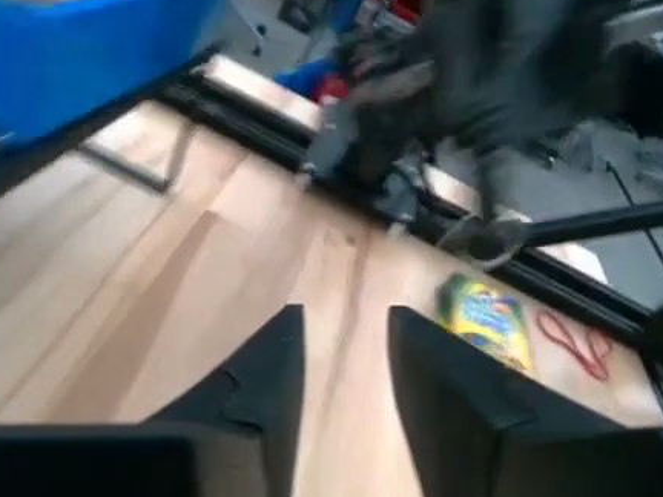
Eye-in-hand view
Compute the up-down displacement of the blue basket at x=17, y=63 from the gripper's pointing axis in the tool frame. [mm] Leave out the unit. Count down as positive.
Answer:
-56
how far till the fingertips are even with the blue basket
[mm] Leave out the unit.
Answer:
69
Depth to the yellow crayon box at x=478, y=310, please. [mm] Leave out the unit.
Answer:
428
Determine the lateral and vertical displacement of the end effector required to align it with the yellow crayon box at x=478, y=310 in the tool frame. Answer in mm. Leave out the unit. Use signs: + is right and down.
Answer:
[139, 144]
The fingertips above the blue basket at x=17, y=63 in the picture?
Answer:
no
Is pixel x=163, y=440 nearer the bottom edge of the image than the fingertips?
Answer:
yes
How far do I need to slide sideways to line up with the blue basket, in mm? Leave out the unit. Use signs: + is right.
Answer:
-100
